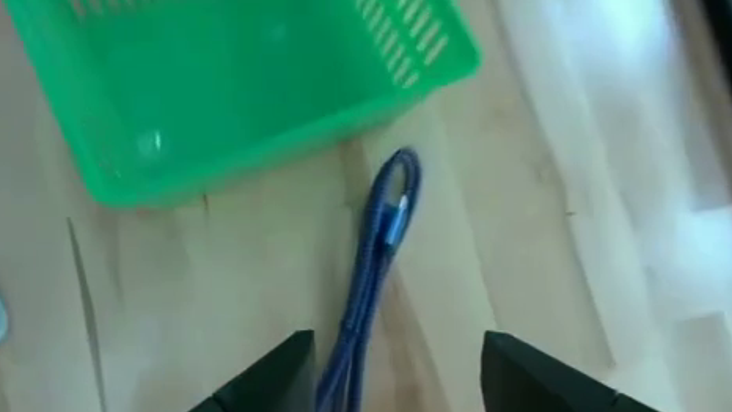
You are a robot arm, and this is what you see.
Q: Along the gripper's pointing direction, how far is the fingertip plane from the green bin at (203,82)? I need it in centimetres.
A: roughly 15.0 centimetres
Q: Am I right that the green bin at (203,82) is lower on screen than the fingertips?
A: no
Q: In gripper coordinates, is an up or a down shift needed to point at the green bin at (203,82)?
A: up
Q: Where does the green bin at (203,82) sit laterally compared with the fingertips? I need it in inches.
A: left: 3.2 inches
